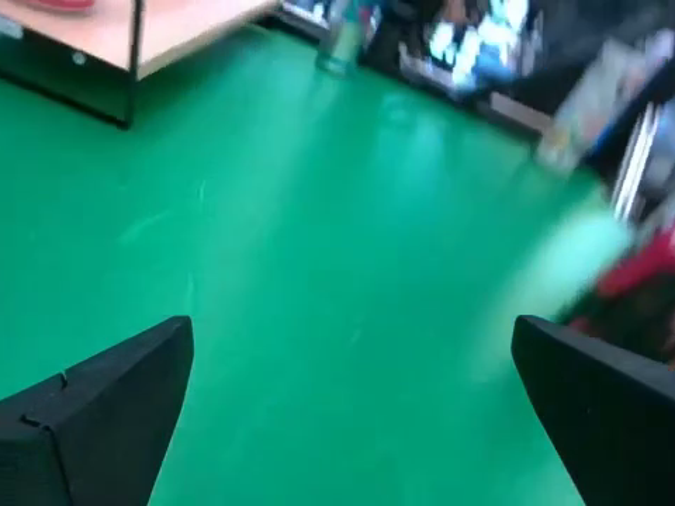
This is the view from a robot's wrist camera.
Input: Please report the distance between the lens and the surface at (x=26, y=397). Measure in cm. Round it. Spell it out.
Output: six centimetres
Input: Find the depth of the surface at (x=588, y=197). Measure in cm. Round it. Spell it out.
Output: sixty-seven centimetres
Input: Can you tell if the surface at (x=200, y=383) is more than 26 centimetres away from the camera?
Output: no
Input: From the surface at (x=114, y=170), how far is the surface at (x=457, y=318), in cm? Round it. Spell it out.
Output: twenty-six centimetres
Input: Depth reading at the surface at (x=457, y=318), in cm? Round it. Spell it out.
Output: thirty-three centimetres
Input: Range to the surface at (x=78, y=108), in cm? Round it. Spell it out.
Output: thirty-three centimetres
